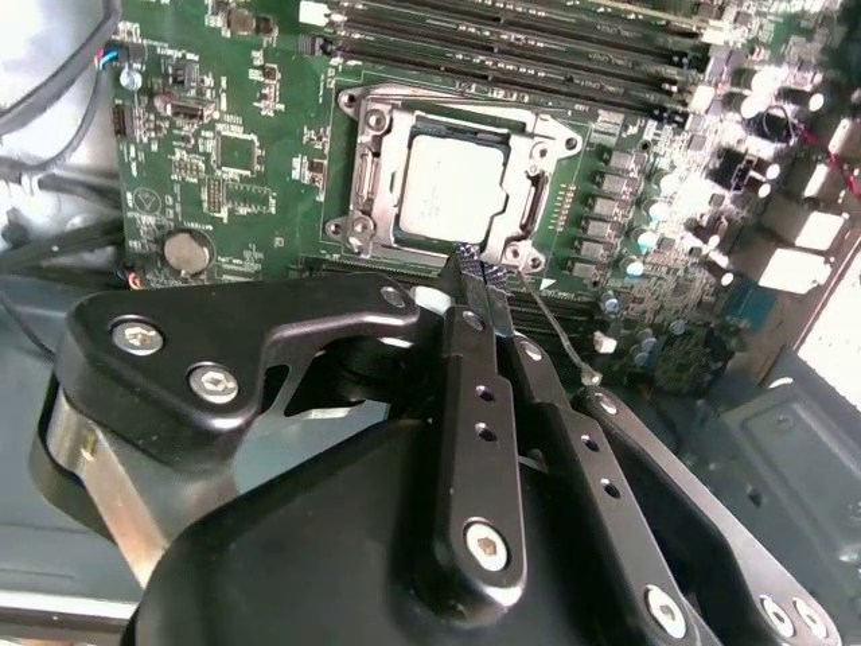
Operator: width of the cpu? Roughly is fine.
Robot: 4 centimeters
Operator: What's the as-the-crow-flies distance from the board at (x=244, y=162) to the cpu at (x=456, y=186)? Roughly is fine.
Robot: 9 centimeters
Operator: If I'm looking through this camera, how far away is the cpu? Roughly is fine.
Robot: 23 centimeters
